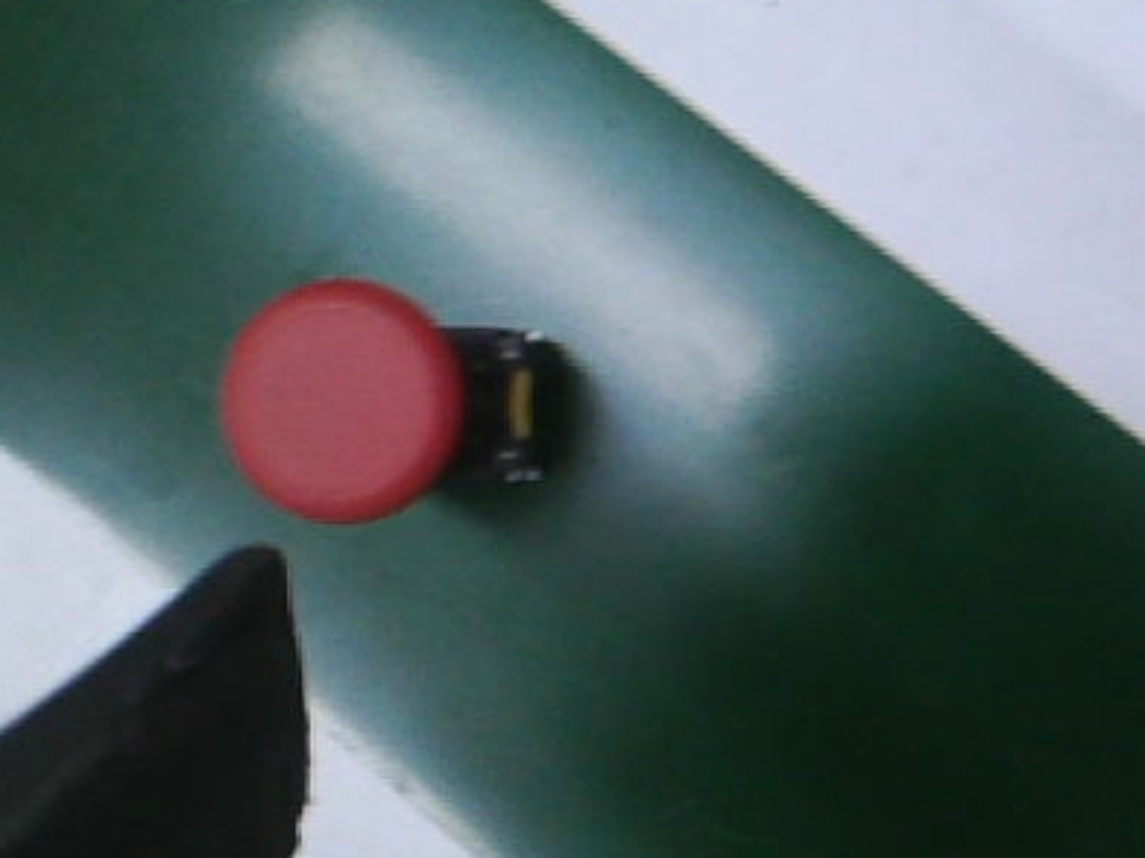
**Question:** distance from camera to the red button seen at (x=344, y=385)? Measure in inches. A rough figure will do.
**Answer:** Somewhere near 8 inches.

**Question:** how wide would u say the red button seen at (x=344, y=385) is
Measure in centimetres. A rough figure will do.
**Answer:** The red button seen at (x=344, y=385): about 3 centimetres.

